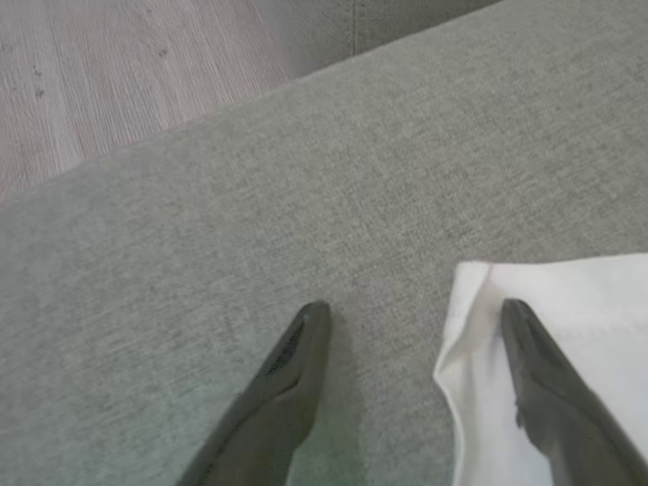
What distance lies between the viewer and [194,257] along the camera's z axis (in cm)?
11.7

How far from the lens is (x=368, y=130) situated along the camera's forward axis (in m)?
0.12

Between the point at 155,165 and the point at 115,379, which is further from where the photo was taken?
the point at 155,165

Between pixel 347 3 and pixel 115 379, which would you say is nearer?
pixel 115 379

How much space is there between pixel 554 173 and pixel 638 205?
22mm

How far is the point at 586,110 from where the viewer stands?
11.0 centimetres

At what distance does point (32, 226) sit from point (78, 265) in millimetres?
21

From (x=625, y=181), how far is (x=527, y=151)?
1.03 inches

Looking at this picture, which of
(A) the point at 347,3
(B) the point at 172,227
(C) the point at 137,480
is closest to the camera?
(C) the point at 137,480

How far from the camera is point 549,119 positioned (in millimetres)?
112

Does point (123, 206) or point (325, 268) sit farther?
point (123, 206)

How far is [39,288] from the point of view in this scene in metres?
0.12

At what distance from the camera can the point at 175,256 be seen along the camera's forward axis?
119 mm

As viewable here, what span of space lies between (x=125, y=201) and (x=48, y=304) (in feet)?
0.10

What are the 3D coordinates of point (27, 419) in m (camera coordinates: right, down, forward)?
(-0.067, 0.041, 0.110)

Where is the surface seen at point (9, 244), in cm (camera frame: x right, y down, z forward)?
(-8.3, 0.1, 13.3)

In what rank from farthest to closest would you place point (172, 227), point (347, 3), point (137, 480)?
point (347, 3)
point (172, 227)
point (137, 480)

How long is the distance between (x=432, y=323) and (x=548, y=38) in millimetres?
96

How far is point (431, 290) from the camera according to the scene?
0.10m

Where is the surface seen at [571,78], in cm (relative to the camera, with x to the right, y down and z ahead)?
(6.9, -4.7, 11.6)

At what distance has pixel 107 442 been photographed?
0.10 m

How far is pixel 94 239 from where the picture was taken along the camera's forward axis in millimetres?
126

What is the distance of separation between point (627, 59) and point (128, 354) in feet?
0.51
